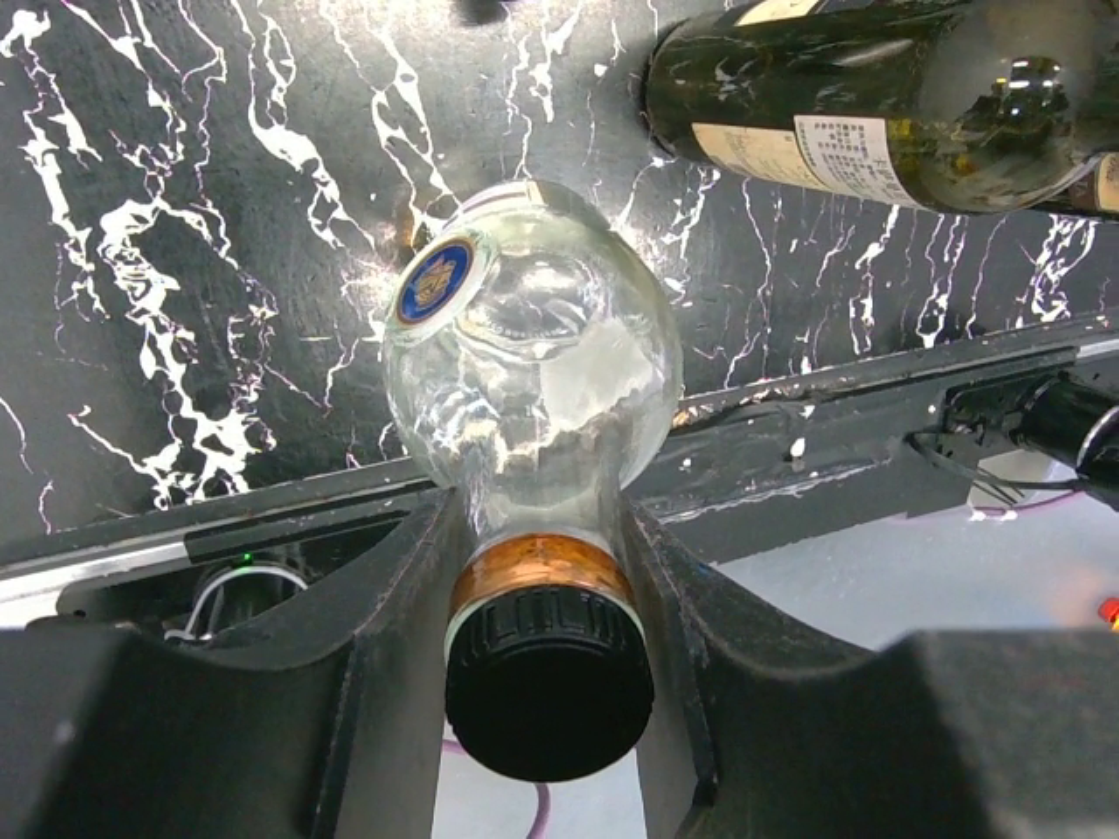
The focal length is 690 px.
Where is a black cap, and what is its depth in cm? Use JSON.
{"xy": [549, 682], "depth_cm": 9.6}
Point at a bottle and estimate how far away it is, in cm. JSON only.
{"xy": [534, 341], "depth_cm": 14.8}
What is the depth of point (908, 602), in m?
0.622
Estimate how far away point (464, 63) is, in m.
0.326
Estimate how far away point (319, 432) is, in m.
0.381
